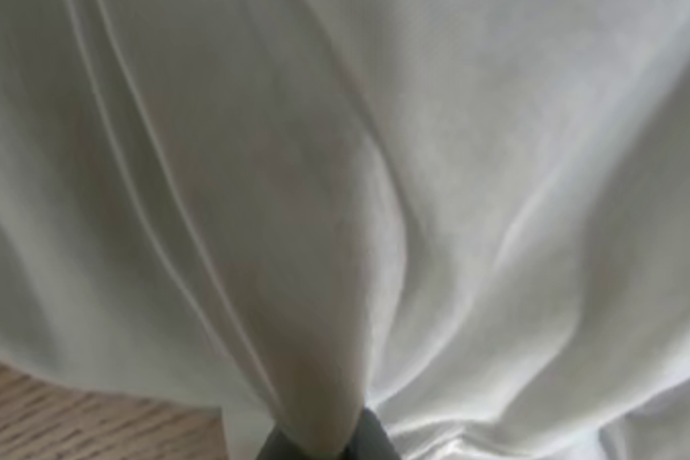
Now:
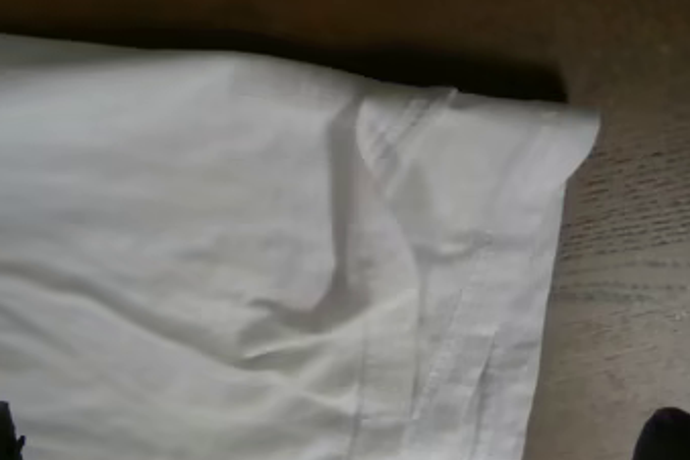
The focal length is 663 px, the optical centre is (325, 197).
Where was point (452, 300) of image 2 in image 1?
out of view
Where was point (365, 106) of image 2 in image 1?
out of view
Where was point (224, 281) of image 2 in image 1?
out of view
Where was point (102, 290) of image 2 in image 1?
out of view
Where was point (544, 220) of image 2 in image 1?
out of view
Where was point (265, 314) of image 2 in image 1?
out of view
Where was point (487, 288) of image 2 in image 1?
out of view
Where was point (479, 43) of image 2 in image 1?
out of view
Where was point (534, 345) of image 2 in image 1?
out of view
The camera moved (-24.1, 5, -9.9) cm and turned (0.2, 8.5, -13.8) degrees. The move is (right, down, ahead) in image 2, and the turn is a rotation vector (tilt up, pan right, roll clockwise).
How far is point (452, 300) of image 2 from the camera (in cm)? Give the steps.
Same point in image 1: out of view, so can't triangulate
Depth by eye ≈ 24.8 cm
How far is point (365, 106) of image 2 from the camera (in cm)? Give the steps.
Same point in image 1: out of view, so can't triangulate
Depth by eye ≈ 21.5 cm
